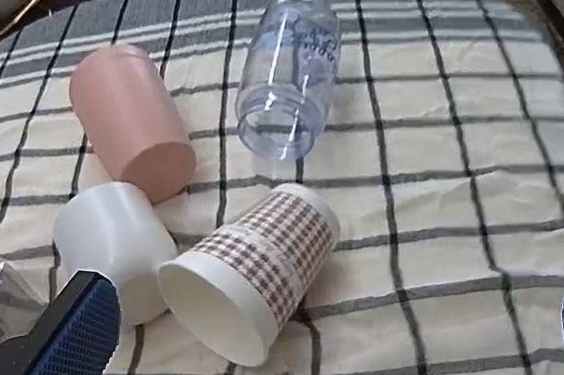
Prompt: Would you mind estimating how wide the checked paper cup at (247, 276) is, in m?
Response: 0.057m.

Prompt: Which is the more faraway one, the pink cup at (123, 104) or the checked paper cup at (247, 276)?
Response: The pink cup.

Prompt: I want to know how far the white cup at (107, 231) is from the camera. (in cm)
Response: 29.1cm.

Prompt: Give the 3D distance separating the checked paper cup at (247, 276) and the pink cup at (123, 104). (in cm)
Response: 16.6cm.

